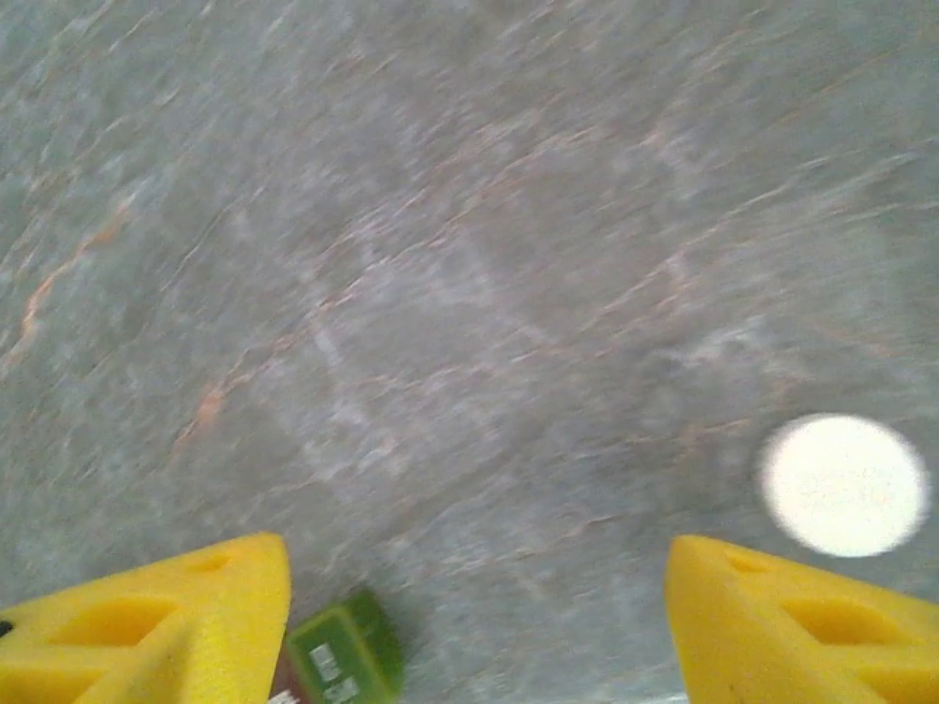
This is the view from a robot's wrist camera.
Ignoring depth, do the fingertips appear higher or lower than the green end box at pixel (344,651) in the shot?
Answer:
In the shot, the fingertips appear higher than the green end box at pixel (344,651).
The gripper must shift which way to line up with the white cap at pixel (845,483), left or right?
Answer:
Right for the white cap at pixel (845,483).
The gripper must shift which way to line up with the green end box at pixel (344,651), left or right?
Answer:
Left for the green end box at pixel (344,651).
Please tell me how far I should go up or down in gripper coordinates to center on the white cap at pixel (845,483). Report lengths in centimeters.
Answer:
The gripper's vertical error to the white cap at pixel (845,483), expressed in its own frame, is 3.5 cm down.
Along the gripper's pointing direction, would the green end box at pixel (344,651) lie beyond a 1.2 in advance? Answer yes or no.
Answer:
yes
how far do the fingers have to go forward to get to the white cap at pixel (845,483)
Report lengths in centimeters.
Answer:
Around 6.3 cm forward.
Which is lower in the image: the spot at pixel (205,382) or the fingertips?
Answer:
The fingertips are lower in the image.
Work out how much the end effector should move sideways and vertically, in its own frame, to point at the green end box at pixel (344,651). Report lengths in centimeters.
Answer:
It's 4.6 cm left and 10.8 cm down in the gripper's frame.
